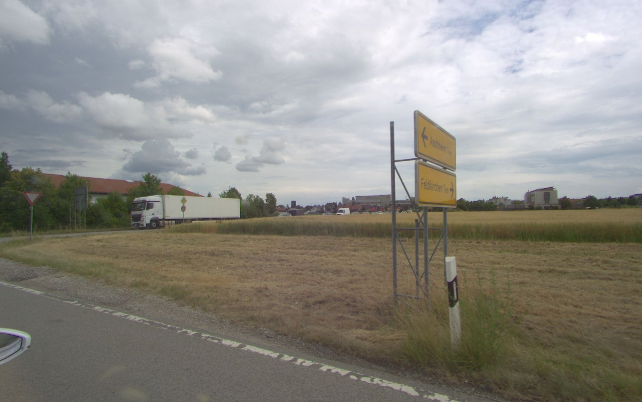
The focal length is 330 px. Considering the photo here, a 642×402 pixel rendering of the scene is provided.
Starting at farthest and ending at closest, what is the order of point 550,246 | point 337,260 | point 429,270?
point 550,246
point 337,260
point 429,270

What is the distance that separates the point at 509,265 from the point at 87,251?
15756mm

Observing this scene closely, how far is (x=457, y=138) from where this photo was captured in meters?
6.05

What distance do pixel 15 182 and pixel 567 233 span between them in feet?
169

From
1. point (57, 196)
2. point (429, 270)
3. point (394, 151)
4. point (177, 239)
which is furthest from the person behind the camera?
point (57, 196)

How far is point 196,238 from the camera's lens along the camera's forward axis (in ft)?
66.6

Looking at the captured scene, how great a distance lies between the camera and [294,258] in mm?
11574

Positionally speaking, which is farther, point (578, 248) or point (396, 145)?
point (578, 248)

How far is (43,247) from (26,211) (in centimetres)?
3002

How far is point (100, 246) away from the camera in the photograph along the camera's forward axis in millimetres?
15758

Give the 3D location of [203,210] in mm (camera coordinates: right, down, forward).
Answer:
(-16439, 495, 45593)

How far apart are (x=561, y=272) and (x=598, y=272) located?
2.91 feet

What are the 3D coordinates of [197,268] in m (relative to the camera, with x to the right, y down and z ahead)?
(-3.68, 1.74, 9.76)

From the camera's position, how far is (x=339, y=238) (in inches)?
753

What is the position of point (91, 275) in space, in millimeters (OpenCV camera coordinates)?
(-5669, 1617, 8086)

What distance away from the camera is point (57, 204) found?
40.9 meters

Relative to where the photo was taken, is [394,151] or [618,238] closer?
[394,151]

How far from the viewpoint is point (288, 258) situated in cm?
1159

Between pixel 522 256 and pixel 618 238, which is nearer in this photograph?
pixel 522 256

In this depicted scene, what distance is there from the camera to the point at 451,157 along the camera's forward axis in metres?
5.70

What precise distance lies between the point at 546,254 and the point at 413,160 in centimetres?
1015

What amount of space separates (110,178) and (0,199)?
34.5m

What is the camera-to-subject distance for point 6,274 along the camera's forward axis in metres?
8.93
